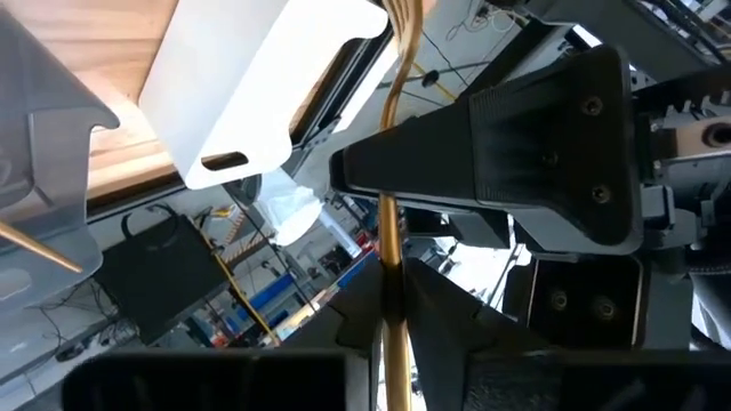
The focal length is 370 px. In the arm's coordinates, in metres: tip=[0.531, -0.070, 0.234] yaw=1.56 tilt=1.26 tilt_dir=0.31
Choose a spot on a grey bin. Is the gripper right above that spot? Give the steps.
Grey bin: pixel (51, 110)
Going straight down, the gripper lands at: (382, 254)
Error right in the image ≈ -0.062 m
Error up in the image ≈ -0.048 m, ignoring height (the point only appears above the landing spot because of the viewpoint)
Image right, in the arm's axes = (cos(yaw), sin(yaw)) = (cos(1.56), sin(1.56)) = (0.011, 1.000)
Image up, in the arm's axes = (-sin(yaw), cos(yaw)) = (-1.000, 0.011)
Move = error right × image right + error up × image up = -0.062 × (0.011, 1.000) + (-0.048) × (-1.000, 0.011) = (0.047, -0.063) m
New position = tip + move = (0.531, -0.070) + (0.047, -0.063) = (0.578, -0.133) m
Distance to move = √(0.047² + (-0.063)²) = 0.079 m
Lined up (within 0.02 m)? 0.079 ≥ 0.02, so no
